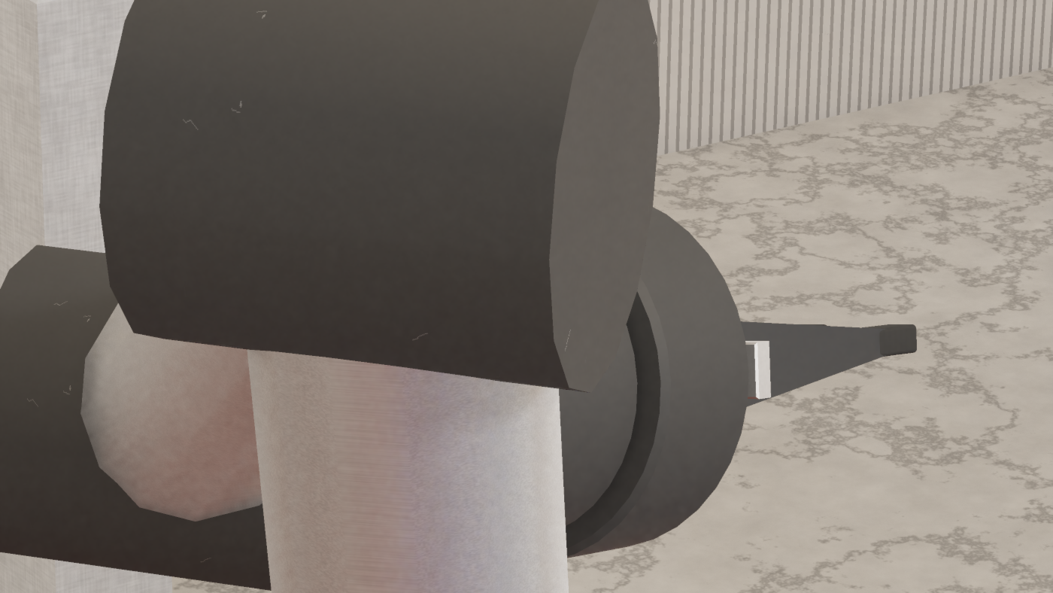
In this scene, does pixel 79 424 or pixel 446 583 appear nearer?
pixel 446 583

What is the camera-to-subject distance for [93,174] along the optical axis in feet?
9.55

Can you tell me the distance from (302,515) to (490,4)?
0.301 ft

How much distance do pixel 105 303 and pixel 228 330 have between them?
0.19 meters

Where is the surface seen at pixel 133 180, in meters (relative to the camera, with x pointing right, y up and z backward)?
(-0.058, 0.017, -0.592)

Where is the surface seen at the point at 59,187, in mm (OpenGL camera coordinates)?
(-336, 79, -2895)

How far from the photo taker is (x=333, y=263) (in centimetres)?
58.8

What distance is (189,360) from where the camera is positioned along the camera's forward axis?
0.68 metres

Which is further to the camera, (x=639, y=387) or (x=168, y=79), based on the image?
(x=639, y=387)

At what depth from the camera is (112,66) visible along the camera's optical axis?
289.0 centimetres

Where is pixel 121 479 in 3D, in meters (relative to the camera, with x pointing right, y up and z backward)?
(-0.078, -0.035, -0.779)

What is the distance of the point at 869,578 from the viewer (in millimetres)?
3765

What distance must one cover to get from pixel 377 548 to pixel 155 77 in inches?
3.35

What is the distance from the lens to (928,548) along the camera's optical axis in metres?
3.83

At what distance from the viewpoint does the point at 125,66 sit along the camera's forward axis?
59.3 centimetres

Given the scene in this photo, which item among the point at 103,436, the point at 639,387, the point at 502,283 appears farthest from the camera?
the point at 639,387

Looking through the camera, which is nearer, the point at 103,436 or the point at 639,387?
the point at 103,436

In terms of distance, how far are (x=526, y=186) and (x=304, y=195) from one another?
3.4cm

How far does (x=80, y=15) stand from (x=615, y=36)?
7.515ft

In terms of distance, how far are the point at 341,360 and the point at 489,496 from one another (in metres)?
0.04

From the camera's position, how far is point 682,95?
15.860 ft

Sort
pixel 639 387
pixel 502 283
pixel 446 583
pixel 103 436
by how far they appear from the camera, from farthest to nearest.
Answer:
pixel 639 387 > pixel 103 436 > pixel 446 583 > pixel 502 283

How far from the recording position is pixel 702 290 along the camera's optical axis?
0.90 meters
